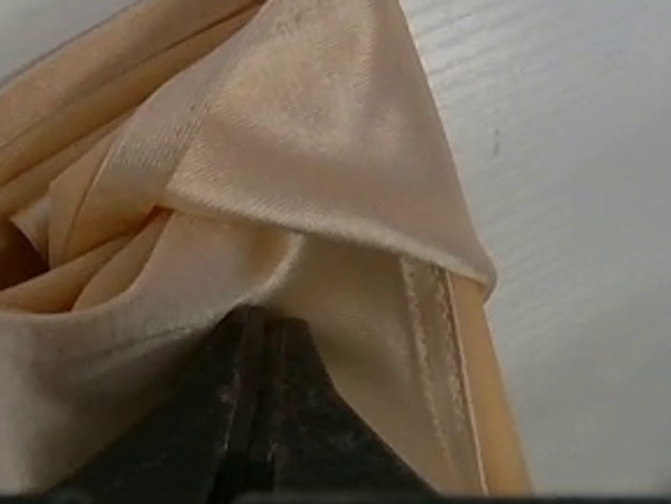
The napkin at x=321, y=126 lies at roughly 13.1 cm from the camera.
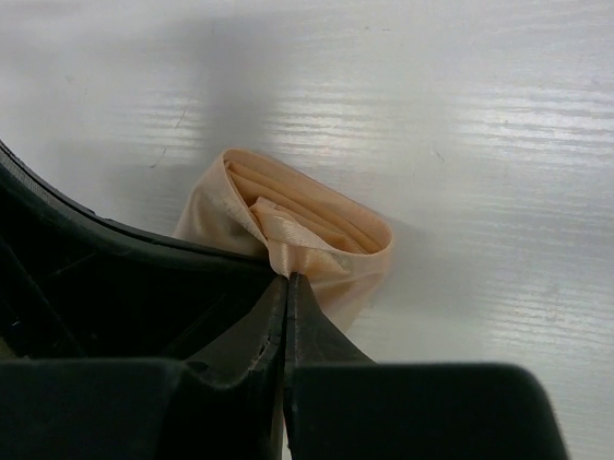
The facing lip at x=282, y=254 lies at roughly 15.4 cm from the camera.
